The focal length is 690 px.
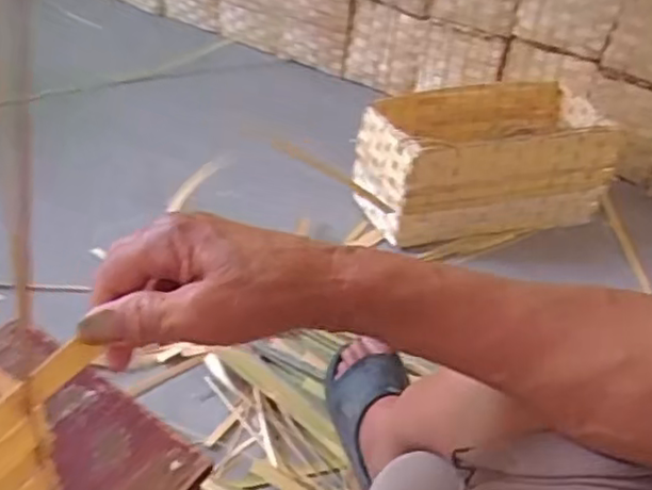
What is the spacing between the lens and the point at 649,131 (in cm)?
131.6

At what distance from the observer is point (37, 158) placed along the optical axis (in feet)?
4.869

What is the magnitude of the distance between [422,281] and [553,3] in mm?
1112

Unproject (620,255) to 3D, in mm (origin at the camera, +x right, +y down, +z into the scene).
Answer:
(577, 20, 1353)

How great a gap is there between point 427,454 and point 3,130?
1.336 meters

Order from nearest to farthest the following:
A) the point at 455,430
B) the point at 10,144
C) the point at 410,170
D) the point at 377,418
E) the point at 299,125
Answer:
the point at 455,430, the point at 377,418, the point at 410,170, the point at 10,144, the point at 299,125

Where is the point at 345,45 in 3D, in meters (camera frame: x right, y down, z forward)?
(0.046, -0.468, 1.620)

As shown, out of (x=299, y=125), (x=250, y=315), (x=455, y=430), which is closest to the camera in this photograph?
(x=250, y=315)

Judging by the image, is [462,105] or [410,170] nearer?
[410,170]

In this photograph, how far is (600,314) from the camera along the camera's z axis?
1.053 feet

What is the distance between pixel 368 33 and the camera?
1.566 metres

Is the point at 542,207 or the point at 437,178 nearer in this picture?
the point at 437,178

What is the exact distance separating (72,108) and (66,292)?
1.875ft

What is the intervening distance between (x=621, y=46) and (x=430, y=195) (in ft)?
1.583

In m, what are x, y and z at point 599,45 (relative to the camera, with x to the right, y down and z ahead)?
(0.514, -0.376, 1.301)

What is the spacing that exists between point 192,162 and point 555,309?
1.312 m

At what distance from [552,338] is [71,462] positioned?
33.8cm

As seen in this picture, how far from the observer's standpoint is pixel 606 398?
1.011 ft

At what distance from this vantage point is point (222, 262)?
31.7 cm

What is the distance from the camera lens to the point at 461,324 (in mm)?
318

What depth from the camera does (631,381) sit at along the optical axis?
30.4 cm

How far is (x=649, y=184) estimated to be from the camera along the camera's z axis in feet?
4.461
